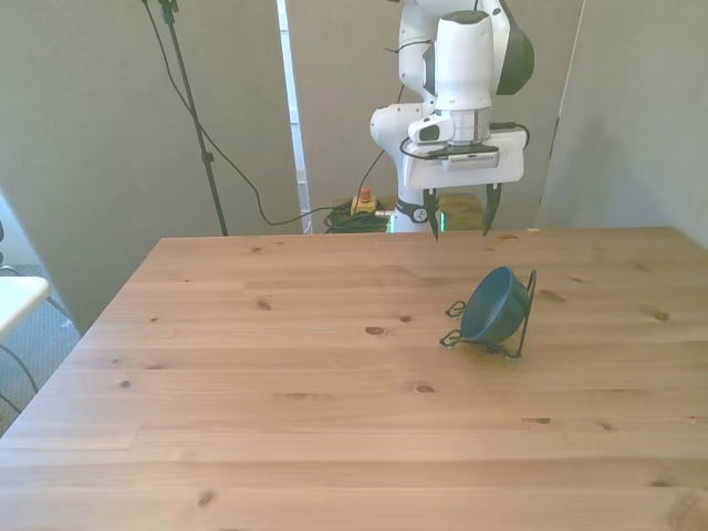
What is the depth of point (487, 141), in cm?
69.4
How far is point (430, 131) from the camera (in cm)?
67.3
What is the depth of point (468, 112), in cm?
65.6
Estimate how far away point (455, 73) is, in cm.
63.0
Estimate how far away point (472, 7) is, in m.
0.79
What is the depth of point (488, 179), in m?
0.72
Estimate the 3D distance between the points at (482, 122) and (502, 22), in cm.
21.4
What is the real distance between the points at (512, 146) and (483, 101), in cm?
9.3
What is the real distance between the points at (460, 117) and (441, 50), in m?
0.10
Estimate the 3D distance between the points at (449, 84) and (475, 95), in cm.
4.1
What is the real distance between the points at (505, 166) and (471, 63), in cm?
17.4
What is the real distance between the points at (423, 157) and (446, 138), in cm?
5.1
